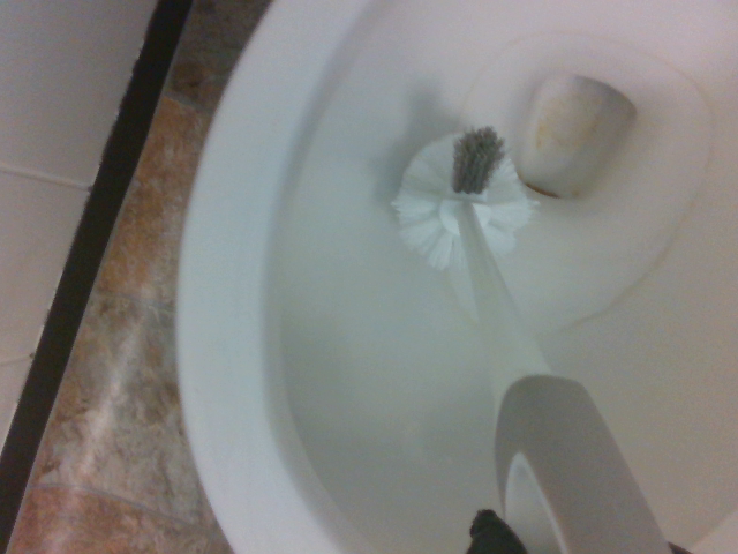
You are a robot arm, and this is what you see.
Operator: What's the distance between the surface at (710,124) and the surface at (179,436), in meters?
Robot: Approx. 0.551 metres
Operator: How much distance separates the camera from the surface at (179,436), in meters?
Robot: Approx. 0.709 metres
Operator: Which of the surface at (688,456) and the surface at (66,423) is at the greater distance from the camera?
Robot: The surface at (66,423)
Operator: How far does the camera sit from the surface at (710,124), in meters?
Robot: Approx. 0.464 metres
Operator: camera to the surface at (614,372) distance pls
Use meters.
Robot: Approx. 0.457 metres
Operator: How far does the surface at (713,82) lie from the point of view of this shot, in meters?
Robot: Approx. 0.445 metres
